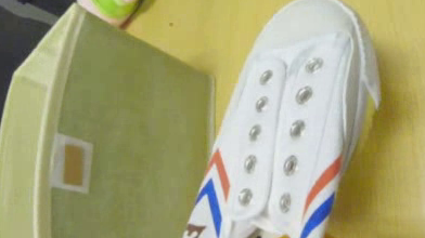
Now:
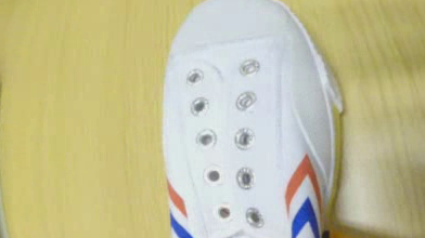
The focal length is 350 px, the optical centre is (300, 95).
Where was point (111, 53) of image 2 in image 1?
[397, 45]
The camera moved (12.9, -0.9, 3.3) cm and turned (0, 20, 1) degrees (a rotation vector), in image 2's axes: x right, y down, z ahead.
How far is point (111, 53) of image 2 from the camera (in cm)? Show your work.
Same point in image 1: (397, 45)
Lens distortion: too large to triangulate
Depth ≈ 24.3 cm
